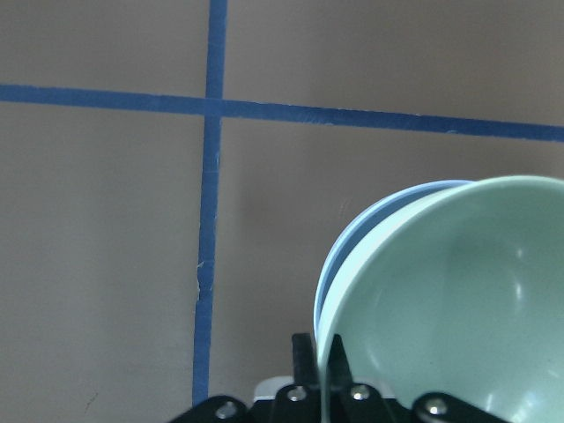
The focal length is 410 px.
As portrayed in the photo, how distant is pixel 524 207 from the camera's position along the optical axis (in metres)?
0.172

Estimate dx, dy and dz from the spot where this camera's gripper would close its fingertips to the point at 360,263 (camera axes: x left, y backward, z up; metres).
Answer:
(-0.019, -0.006, 0.037)

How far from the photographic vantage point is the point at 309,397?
112 millimetres

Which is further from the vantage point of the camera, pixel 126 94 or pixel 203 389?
pixel 203 389

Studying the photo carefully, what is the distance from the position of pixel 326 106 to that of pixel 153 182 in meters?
0.109

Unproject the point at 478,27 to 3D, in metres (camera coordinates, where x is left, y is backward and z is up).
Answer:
(-0.109, -0.230, 0.104)

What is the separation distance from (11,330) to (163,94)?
16.8 centimetres

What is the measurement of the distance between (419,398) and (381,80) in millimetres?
175

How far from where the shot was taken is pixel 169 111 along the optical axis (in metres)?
0.229

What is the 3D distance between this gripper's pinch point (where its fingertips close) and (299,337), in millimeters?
13

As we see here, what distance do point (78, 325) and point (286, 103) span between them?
0.182 meters

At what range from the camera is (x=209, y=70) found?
226mm

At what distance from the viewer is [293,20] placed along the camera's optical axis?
22.4 centimetres

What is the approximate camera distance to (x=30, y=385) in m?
0.250

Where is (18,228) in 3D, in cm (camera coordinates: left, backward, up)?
(15.5, -23.5, -1.0)

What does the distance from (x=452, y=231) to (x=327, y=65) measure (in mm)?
113

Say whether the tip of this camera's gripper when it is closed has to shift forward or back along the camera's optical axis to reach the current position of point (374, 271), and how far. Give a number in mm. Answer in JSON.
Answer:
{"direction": "forward", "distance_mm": 30}

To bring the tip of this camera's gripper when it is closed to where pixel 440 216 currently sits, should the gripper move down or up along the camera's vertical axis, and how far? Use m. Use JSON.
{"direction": "up", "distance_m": 0.056}

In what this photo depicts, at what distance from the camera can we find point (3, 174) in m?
0.230

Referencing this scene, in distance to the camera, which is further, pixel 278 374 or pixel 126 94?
pixel 278 374

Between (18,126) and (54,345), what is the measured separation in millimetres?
131

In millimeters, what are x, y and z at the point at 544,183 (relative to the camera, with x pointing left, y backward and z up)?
(-103, -163, 11)

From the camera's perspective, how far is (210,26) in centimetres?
22.2

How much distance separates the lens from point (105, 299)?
245 millimetres
